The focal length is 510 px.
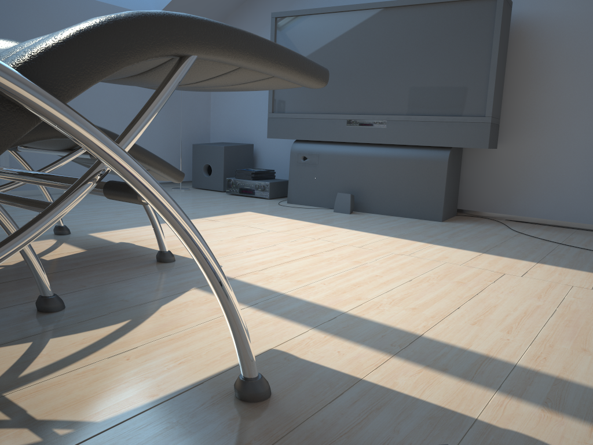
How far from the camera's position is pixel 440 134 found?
3.39 metres

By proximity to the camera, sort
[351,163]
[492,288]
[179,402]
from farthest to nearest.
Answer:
[351,163] > [492,288] > [179,402]

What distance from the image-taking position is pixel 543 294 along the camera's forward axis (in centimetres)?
184

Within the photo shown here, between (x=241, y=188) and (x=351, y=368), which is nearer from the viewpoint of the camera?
(x=351, y=368)

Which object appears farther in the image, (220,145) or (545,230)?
(220,145)

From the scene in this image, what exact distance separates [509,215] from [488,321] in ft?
7.55

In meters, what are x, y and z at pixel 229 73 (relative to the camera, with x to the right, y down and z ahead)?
(-0.14, -0.32, 1.11)

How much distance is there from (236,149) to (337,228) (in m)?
1.93

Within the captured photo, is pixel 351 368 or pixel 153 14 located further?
pixel 351 368

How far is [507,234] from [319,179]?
4.62ft

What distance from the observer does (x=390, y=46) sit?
11.5 feet

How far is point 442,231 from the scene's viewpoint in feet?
10.0

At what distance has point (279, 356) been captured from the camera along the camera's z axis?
1.23 meters

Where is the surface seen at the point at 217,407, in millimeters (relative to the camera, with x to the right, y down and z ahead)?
(-152, 355, 987)

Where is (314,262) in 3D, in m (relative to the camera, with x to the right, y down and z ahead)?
(0.07, 0.17, 2.17)

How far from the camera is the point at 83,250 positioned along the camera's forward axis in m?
2.19

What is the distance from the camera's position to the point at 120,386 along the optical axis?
41.4 inches

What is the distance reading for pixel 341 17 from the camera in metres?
3.66

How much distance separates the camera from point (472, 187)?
3735 millimetres

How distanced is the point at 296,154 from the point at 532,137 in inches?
65.3

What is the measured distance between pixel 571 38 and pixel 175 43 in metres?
3.26

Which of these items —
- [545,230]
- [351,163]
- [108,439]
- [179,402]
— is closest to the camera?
[108,439]

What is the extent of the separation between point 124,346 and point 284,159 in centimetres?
358
